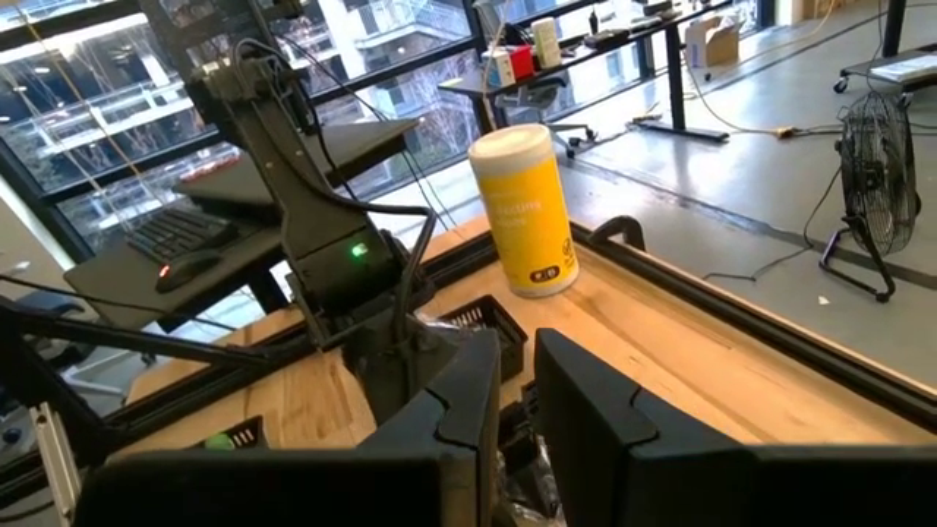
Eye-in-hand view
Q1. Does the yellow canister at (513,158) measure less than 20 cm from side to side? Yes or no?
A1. Yes.

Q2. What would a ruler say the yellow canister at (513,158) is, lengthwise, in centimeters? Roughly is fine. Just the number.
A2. 23

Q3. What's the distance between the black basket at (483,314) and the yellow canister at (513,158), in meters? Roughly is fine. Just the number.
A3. 0.19

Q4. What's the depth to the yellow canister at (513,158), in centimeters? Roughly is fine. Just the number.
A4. 56

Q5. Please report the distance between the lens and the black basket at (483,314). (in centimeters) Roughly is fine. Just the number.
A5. 60

